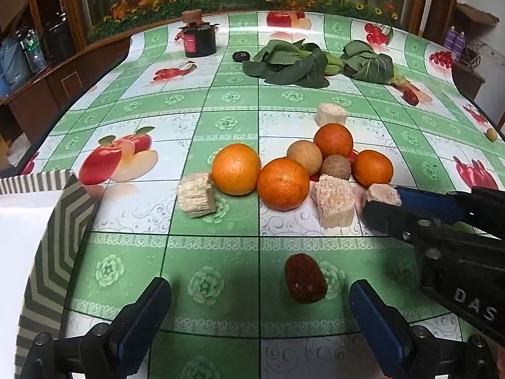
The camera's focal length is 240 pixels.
Am I right that the dark red date @ <306, 282> is wider than 0.008 m? Answer: yes
How long is the dark red date @ <306, 282> physically in meters? Answer: 0.03
